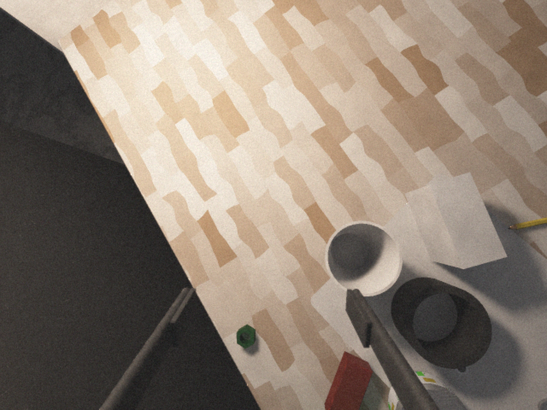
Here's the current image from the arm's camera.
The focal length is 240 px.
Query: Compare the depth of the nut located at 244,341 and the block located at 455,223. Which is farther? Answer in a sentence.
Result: I think the nut.
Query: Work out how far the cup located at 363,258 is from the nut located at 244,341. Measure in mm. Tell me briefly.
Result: Somewhere around 213 millimeters.
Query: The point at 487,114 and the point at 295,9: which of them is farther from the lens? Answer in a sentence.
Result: That would be the point at 295,9.
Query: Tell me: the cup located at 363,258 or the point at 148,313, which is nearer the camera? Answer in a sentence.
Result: The cup located at 363,258 is closest.
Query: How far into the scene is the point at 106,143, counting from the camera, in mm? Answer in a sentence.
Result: I'd say 1222 millimeters.
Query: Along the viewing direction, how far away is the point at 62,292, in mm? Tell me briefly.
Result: Depth: 447 millimeters.
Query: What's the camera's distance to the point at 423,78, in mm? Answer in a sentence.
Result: It's roughly 364 millimeters from the lens.
